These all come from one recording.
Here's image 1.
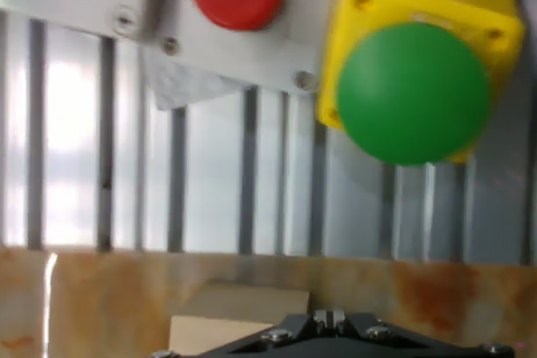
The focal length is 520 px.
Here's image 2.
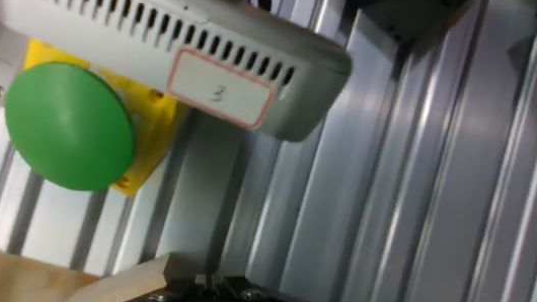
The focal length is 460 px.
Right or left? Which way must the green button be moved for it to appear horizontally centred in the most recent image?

right

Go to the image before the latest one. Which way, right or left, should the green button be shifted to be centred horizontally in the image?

left

